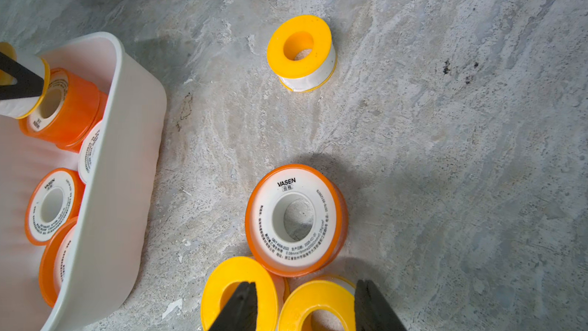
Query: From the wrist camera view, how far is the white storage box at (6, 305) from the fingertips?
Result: 0.314 m
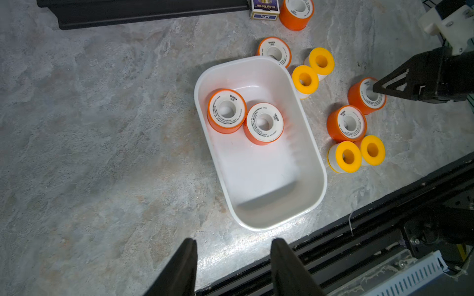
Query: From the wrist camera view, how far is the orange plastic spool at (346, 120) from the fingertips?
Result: 0.361 m
